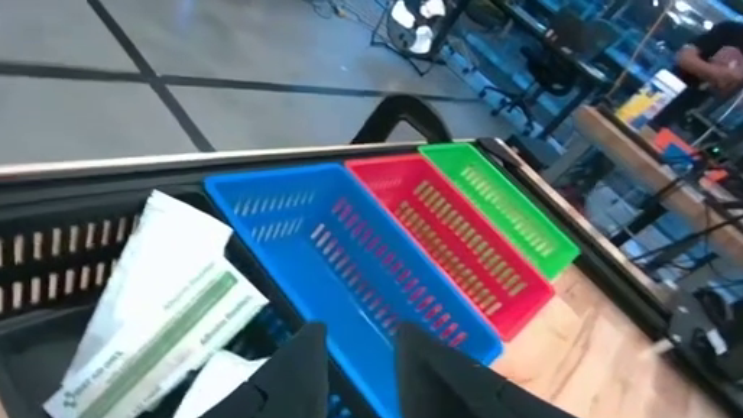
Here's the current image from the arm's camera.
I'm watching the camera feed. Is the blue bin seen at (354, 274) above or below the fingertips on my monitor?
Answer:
above
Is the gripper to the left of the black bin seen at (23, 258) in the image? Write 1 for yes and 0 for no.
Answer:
0
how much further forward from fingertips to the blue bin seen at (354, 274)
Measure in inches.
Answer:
~7.6 inches
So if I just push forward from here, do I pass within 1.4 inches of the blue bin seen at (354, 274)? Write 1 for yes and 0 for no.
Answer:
0
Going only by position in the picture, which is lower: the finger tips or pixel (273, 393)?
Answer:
pixel (273, 393)
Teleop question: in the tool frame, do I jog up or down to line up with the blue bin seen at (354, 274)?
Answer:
down
